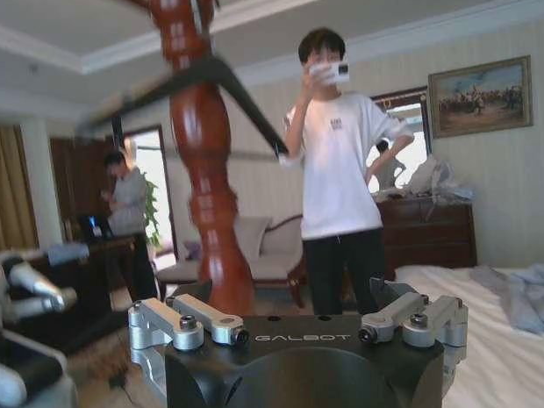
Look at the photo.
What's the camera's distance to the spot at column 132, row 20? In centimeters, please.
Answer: 282.6
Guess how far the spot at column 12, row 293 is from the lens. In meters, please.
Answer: 1.951
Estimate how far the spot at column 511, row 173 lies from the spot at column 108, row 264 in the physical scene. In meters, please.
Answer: 3.779
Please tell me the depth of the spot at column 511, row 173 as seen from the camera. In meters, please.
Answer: 3.084
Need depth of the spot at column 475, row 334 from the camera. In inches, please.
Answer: 38.0
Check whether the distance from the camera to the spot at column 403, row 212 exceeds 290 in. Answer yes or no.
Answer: No.
